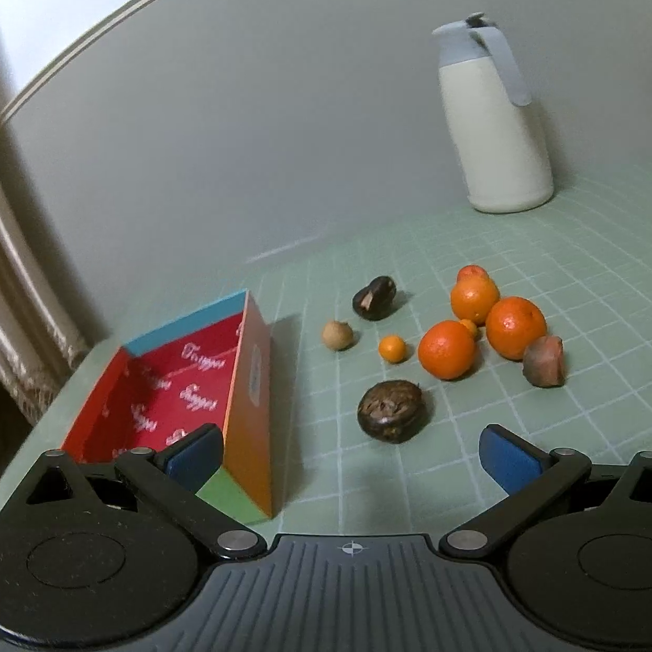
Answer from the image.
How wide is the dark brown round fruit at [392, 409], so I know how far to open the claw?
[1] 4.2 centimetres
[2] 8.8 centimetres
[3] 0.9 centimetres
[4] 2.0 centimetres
[1]
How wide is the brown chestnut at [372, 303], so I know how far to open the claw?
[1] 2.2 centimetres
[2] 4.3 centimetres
[2]
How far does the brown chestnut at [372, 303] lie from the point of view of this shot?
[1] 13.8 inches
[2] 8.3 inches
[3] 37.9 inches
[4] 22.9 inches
[1]
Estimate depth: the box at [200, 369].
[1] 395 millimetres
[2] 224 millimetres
[1]
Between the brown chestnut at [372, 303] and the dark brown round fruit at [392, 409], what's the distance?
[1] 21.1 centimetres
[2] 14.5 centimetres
[2]
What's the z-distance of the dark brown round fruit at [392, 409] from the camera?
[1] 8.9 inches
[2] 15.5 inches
[1]
